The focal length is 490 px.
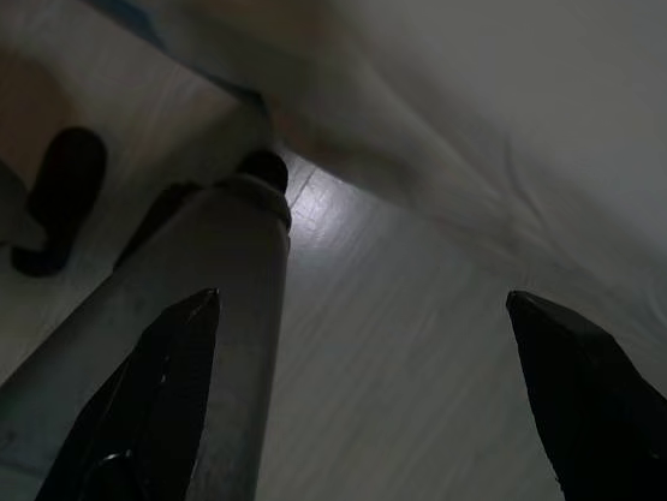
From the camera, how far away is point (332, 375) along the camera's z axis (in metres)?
0.662

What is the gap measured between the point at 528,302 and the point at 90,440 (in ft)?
0.281

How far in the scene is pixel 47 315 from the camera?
58.9cm

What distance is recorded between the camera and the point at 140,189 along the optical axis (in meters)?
0.582

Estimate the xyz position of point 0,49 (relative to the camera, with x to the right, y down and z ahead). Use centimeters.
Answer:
(-37.0, -22.3, 53.0)

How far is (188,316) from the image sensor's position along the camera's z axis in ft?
0.311

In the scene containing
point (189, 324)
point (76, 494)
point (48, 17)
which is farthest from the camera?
point (48, 17)

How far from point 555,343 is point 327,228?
0.534 m

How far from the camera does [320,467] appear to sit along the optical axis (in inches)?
27.25

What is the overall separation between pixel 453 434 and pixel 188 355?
67.2cm

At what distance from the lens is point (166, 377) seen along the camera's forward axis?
79 millimetres

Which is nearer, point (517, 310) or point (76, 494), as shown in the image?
point (76, 494)

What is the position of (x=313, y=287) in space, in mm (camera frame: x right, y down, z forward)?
(-27, 47, 630)

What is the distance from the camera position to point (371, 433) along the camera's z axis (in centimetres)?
68.2

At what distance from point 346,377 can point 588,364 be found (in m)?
0.602

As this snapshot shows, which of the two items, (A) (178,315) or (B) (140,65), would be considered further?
(B) (140,65)

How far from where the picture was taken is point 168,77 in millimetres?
552

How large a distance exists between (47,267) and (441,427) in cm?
55.3

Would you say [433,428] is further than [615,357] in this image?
Yes

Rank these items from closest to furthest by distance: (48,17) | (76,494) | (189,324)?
(76,494)
(189,324)
(48,17)

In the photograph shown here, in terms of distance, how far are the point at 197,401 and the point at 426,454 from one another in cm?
66.8

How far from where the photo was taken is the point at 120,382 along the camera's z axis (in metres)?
0.078

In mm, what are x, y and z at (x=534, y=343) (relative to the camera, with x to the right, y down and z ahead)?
(41, 19, 101)
